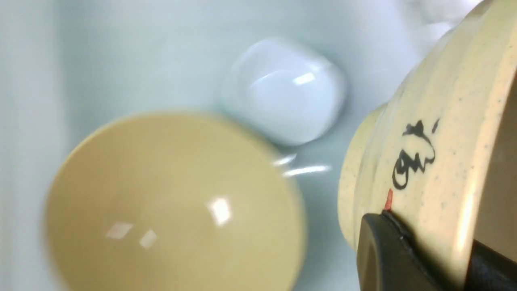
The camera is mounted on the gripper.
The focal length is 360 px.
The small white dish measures 6 in across.
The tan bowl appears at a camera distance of 4 in.
